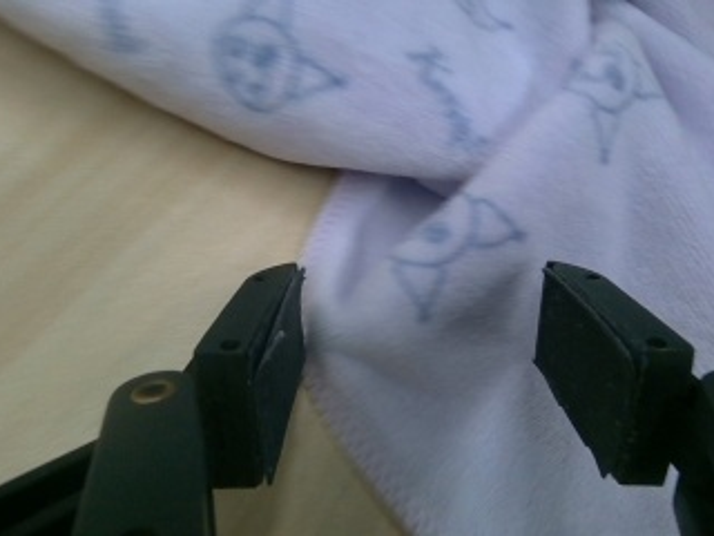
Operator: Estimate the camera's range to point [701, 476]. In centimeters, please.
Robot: Approximately 5.9 centimeters
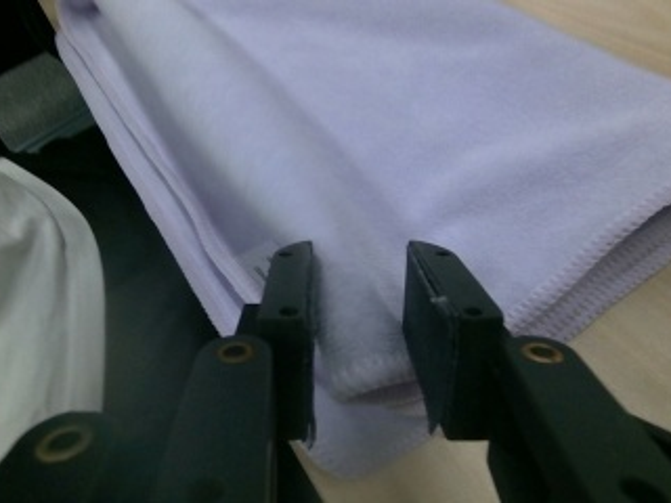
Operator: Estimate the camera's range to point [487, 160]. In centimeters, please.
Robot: Approximately 17.2 centimeters
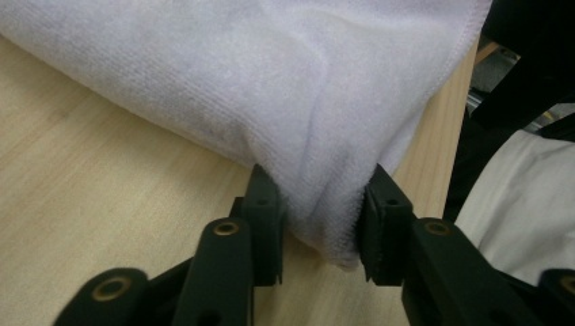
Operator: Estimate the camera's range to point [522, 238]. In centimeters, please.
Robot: Approximately 18.6 centimeters
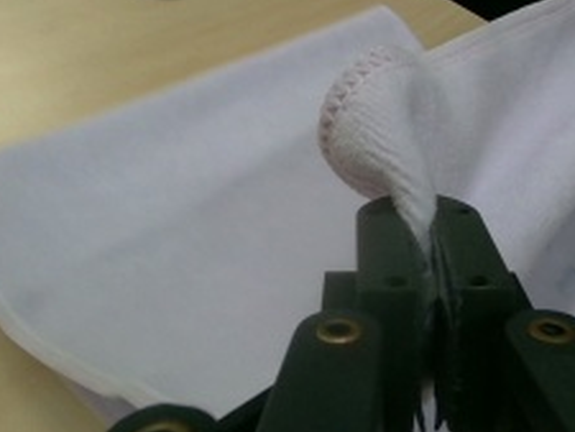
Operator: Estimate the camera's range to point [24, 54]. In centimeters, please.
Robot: Approximately 37.1 centimeters
